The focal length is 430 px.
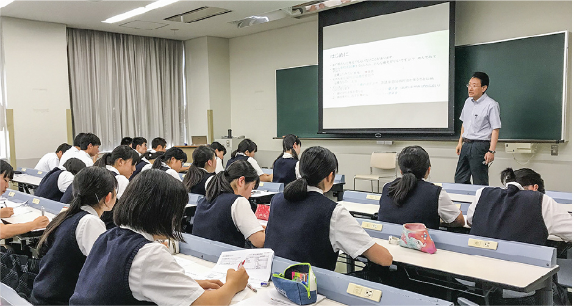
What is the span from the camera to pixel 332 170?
207 centimetres

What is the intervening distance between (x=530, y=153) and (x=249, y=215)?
168 inches

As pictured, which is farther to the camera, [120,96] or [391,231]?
[120,96]

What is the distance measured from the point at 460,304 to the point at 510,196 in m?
1.23

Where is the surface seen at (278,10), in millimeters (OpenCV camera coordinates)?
(-132, -2214, 6746)

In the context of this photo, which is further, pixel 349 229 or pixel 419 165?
pixel 419 165

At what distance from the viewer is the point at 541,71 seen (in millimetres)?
5059

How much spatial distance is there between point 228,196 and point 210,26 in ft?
20.5

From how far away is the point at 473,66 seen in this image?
564 cm

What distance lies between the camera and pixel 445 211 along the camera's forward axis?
8.34ft

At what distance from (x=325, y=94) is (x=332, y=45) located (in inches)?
31.5

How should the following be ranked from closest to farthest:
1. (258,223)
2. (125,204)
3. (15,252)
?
(125,204) < (258,223) < (15,252)

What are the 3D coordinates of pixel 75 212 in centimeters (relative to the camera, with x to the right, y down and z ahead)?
(-92, 26, 190)

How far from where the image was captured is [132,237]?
4.53ft

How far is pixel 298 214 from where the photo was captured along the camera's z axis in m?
1.95

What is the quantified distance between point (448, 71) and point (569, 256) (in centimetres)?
364

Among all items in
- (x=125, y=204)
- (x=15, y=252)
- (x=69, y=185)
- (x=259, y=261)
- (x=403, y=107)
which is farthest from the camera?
(x=403, y=107)

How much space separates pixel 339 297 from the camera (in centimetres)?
158

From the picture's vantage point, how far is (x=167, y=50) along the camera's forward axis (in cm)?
914

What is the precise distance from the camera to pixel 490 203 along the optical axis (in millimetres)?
2406

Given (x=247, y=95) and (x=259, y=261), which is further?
(x=247, y=95)

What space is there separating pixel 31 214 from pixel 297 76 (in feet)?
17.8

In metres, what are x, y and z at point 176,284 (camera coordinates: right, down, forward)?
(-0.35, 0.41, 1.37)
